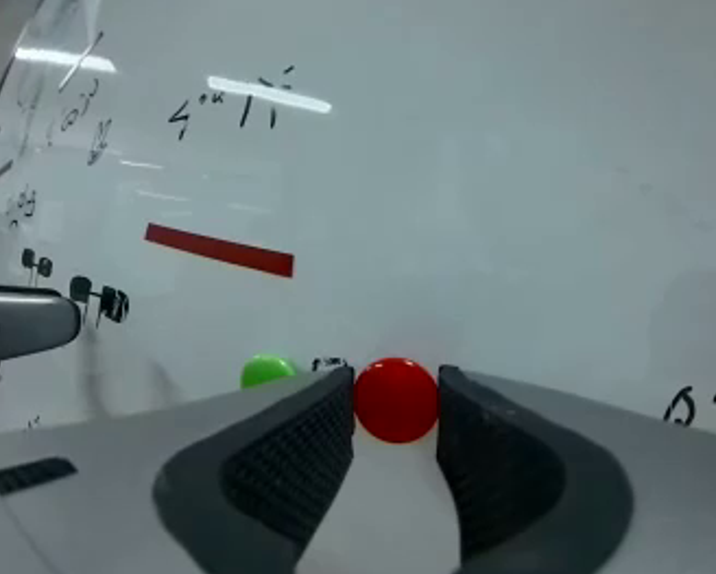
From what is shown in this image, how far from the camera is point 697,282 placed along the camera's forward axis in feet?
0.30

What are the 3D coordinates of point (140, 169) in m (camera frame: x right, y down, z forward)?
(-0.144, -0.069, 0.189)

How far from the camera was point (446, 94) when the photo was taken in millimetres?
124

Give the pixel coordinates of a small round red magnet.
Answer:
[398, 398]

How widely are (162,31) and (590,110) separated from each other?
0.986ft

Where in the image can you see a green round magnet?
(269, 374)

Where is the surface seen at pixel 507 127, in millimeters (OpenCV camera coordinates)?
(62, -64, 116)

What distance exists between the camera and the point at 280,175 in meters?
0.15

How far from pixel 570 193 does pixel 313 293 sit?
115 millimetres

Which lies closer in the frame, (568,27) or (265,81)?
(568,27)

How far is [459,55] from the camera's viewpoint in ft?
0.40

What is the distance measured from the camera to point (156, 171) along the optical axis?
7.21 inches

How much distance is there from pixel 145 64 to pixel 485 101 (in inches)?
9.95

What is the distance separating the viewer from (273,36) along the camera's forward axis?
15.6 cm

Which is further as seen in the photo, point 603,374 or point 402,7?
point 402,7

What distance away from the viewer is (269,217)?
0.15 metres

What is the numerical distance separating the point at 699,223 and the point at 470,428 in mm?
121

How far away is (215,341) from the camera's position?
0.17 meters

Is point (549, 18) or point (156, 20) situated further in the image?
point (156, 20)
